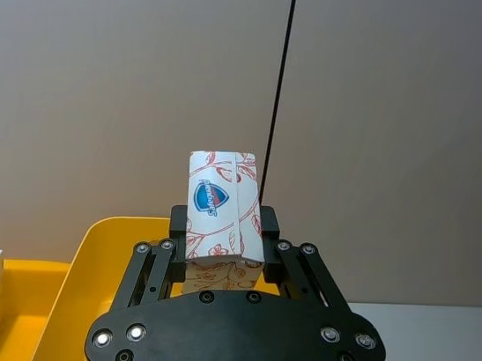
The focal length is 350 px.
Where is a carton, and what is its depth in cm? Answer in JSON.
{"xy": [224, 241], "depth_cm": 14.9}
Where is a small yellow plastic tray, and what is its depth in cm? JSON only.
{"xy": [89, 288], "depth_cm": 37.1}
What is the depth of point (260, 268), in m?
0.15
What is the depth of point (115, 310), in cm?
11.6
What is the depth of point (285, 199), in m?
0.41
